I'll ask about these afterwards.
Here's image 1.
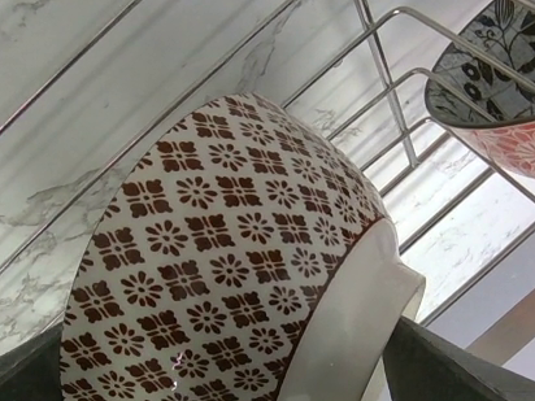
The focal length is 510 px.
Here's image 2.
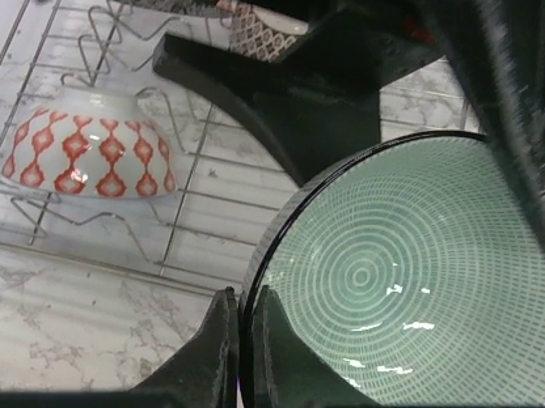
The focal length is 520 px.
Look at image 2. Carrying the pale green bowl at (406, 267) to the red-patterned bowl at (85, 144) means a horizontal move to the left in the frame.
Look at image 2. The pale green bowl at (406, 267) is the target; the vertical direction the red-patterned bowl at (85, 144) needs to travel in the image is down.
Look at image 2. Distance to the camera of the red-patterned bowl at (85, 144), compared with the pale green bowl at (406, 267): farther.
